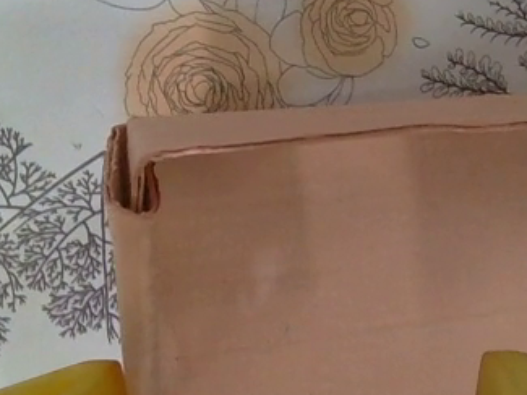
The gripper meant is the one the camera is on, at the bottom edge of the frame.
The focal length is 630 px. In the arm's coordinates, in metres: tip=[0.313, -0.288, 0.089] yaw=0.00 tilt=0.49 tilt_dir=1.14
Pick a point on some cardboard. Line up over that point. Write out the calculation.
Cardboard: pixel (323, 263)
Going straight down, the gripper lands at: (248, 302)
Error right in the picture ~ 0.017 m
Error up in the picture ~ 0.009 m
Picture right, in the arm's axes = (cos(yaw), sin(yaw)) = (cos(0.00), sin(0.00)) = (1.000, 0.000)
Picture up, in the arm's axes = (-sin(yaw), cos(yaw)) = (0.000, 1.000)
Move = error right * picture right + error up * picture up = 0.017 * (1.000, 0.000) + 0.009 * (0.000, 1.000) = (0.017, 0.009) m
New position = tip + move = (0.313, -0.288) + (0.017, 0.009) = (0.330, -0.279) m
Distance to move = sqrt(0.017**2 + 0.009**2) = 0.019 m
Lined up before moving (within 0.02 m)? 0.019 < 0.02, so yes
